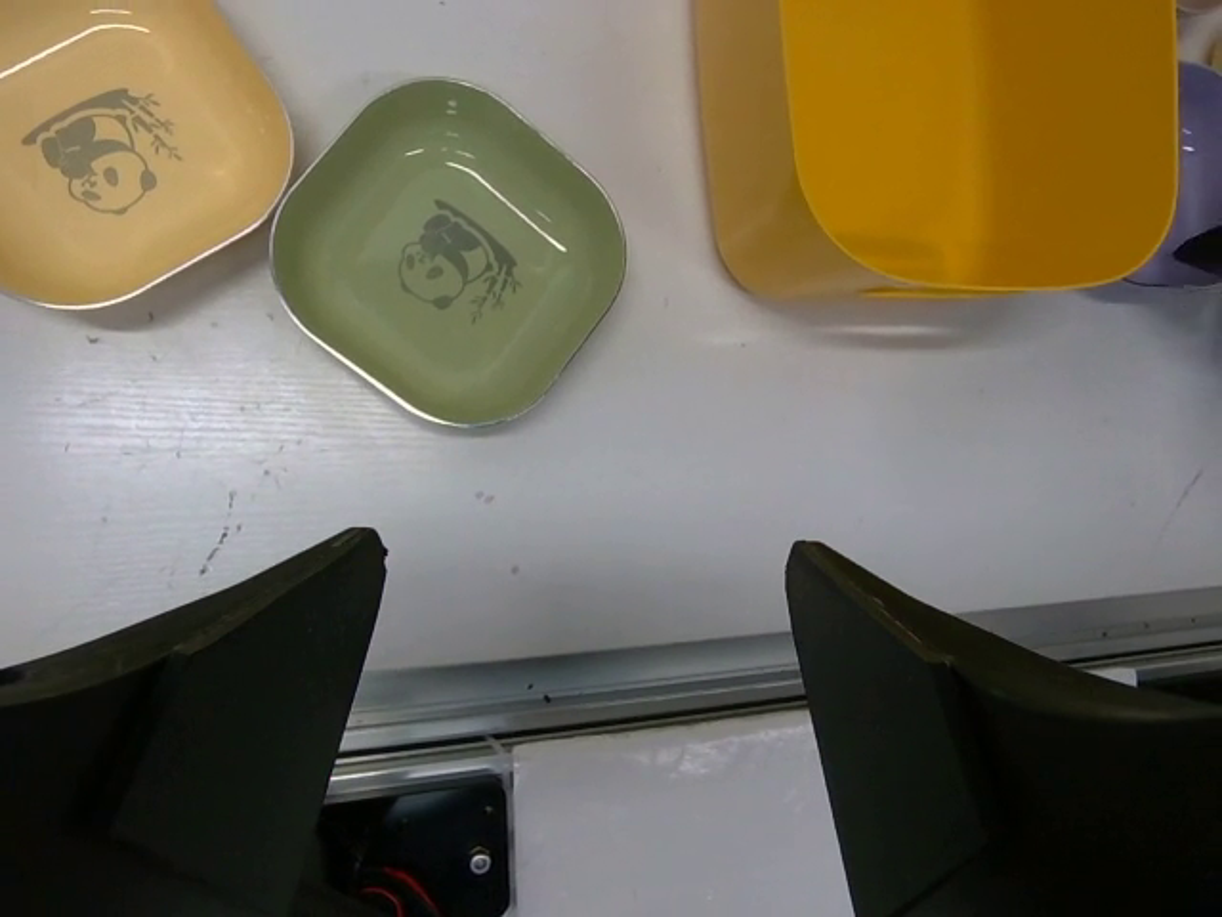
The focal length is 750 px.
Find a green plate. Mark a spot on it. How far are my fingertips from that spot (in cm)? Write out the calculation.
Where the fingertips would meet: pixel (580, 549), depth: about 14.9 cm
Green plate: pixel (451, 256), depth: about 37.4 cm
Forward = object depth - fingertip depth = 37.4 - 14.9 = 22.5 cm
Right of the fingertips: about -7.4 cm
Down from the fingertips: about -12.1 cm
Total distance = sqrt(forward^2 + right^2 + down^2) = sqrt(22.5^2 + (-7.4)^2 + (-12.1)^2) = 26.6 cm
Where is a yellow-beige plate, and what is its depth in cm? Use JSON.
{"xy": [146, 138], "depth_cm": 33.8}
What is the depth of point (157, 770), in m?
0.08
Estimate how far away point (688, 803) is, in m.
0.40
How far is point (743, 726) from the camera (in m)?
0.41
